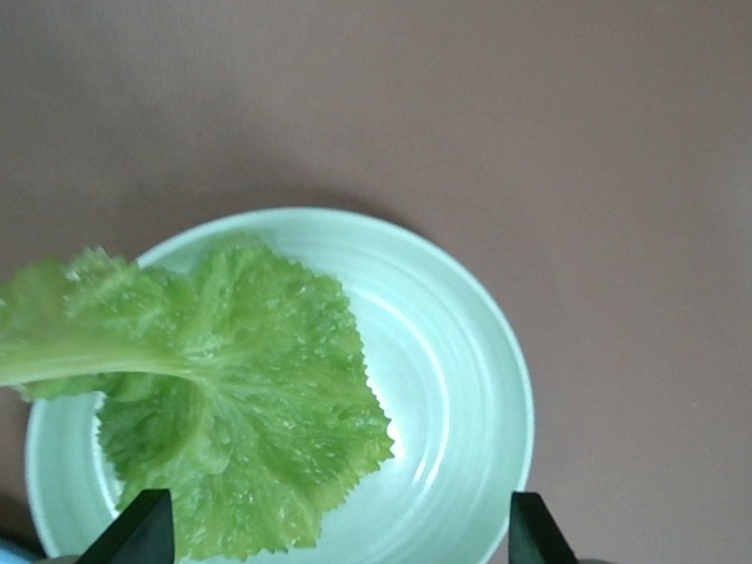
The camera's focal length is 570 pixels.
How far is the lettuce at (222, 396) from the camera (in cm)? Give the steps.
Actual span: about 15.0 cm
Opposite edges: (15, 275), (361, 478)
Apparent span = sqrt((361 - 15)^2 + (478 - 275)^2) = 401 px
Depth = focal length * actual span / apparent span = 570 * 15.0 / 401 = 21.3 cm
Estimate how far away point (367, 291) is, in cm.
23.8
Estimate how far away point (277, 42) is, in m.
0.221
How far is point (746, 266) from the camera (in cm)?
29.2
